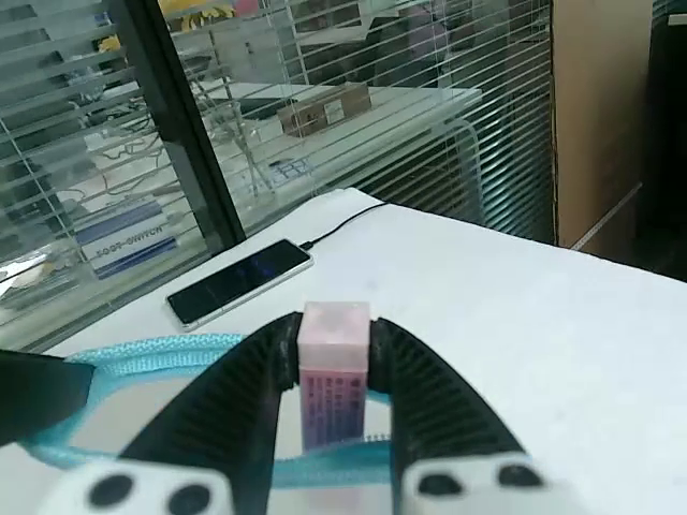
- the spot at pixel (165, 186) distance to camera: 0.676 m.
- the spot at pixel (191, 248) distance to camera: 0.720 m.
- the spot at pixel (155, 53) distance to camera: 0.599 m.
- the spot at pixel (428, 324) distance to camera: 0.446 m.
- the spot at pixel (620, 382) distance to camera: 0.354 m.
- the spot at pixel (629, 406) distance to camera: 0.337 m.
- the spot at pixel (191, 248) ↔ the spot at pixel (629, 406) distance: 0.589 m.
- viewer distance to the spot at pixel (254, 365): 0.110 m.
